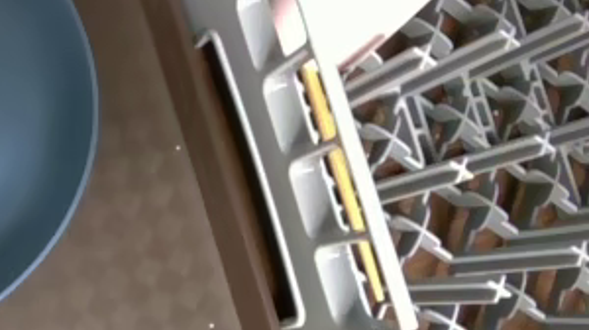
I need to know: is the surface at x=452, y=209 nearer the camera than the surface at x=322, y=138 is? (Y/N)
N

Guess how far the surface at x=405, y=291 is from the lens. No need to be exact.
Around 26 centimeters

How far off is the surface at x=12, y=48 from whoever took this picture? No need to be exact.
Around 28 centimeters

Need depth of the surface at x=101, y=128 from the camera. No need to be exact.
Around 31 centimeters

